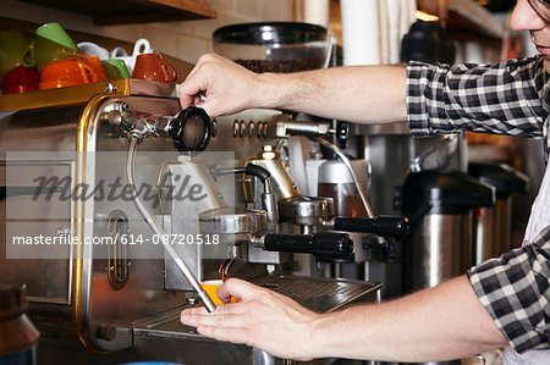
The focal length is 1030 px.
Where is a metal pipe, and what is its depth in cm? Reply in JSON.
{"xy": [157, 226], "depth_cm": 131.6}
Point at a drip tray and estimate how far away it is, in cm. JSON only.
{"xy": [322, 291], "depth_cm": 155.6}
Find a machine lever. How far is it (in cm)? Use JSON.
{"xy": [312, 244], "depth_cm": 137.3}
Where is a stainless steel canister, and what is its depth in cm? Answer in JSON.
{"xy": [440, 224], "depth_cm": 207.6}
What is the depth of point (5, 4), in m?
1.680
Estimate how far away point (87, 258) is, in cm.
133.7
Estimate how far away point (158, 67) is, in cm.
150.7
